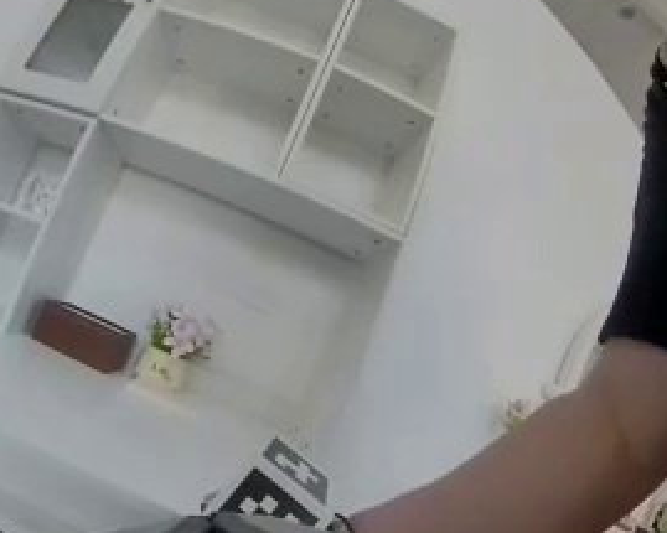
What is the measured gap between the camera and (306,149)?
1047 millimetres

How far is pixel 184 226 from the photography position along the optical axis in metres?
0.923

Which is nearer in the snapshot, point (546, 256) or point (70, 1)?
point (70, 1)

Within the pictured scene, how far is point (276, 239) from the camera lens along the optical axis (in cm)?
98.8

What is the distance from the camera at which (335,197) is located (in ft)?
3.444

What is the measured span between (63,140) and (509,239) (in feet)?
4.426

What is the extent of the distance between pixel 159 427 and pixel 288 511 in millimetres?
425

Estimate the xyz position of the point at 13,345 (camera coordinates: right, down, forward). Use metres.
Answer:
(-0.583, 0.137, 0.512)

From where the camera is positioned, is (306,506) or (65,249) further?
(65,249)

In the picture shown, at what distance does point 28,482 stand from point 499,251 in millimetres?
1321

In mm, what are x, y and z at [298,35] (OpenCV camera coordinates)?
(-68, -708, 1099)

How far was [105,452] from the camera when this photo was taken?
34.3 cm

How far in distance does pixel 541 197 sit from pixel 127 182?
1327mm

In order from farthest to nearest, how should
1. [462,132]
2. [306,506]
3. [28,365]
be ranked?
[462,132] → [28,365] → [306,506]

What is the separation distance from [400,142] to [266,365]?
68.3 centimetres

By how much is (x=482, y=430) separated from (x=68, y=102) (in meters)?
1.416

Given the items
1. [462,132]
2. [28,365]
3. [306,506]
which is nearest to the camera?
[306,506]

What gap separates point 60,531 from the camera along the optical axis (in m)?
0.299

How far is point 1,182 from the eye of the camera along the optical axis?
0.705 m

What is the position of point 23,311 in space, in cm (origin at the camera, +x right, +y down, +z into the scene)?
(-63.4, 7.8, 59.5)

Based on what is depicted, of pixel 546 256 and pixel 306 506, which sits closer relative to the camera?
pixel 306 506

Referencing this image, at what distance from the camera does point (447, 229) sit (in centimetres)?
118.1

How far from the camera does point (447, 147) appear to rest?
1228 millimetres
